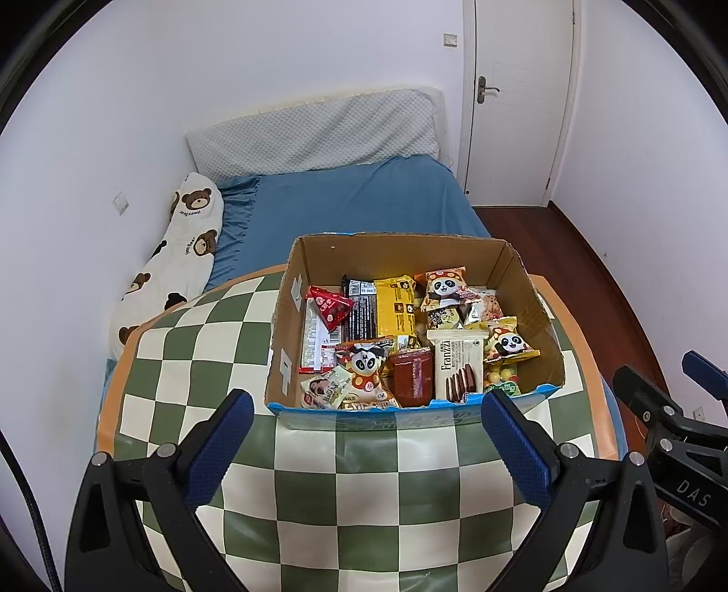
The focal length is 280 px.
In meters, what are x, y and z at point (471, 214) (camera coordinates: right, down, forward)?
(0.459, -0.446, 1.115)

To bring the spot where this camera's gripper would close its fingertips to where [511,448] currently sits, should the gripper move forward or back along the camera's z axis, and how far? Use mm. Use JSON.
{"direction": "back", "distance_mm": 43}

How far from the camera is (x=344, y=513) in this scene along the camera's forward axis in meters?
0.29

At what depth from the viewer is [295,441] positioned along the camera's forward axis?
332 mm

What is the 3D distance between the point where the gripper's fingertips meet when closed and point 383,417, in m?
0.15

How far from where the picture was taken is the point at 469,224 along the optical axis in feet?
3.50

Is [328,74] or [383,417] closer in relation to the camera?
[383,417]

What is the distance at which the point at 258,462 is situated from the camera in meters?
0.32

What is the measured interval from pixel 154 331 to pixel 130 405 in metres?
0.15

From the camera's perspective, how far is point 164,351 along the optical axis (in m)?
0.40

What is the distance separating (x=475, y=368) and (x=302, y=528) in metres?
0.29

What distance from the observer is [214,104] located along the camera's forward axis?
115.0cm

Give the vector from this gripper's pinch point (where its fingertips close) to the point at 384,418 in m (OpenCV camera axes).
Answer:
(0.020, 0.067, 0.143)

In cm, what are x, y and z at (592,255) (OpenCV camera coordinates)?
(174.4, -48.0, 163.4)

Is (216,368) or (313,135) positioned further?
(313,135)

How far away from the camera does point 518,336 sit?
32.9 cm

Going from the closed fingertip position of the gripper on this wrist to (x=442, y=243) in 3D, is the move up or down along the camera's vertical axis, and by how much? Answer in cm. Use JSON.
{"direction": "up", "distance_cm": 14.4}

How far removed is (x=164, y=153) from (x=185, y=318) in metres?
1.46

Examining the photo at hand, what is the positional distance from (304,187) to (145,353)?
1.29m

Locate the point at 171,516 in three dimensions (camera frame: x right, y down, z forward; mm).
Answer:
(-48, 49, 45)

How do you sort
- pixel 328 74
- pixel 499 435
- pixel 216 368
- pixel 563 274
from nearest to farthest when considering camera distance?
1. pixel 499 435
2. pixel 216 368
3. pixel 328 74
4. pixel 563 274

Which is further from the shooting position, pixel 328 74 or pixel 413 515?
pixel 328 74

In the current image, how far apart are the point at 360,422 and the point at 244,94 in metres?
1.76

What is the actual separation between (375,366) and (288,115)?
63.50 inches

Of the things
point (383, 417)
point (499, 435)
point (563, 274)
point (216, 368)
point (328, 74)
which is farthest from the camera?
point (563, 274)

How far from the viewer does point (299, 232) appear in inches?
47.48

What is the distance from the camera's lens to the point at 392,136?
1.34m
